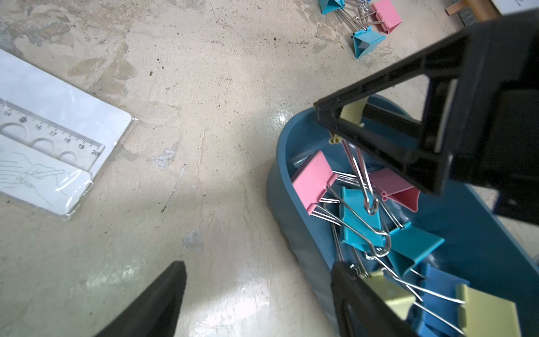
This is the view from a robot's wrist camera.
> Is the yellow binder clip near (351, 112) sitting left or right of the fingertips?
Pretty sure it's right.
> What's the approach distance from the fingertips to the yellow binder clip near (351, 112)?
I'd say 75 mm.
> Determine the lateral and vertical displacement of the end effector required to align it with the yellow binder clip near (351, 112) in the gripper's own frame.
Move 63 mm right and 58 mm up.
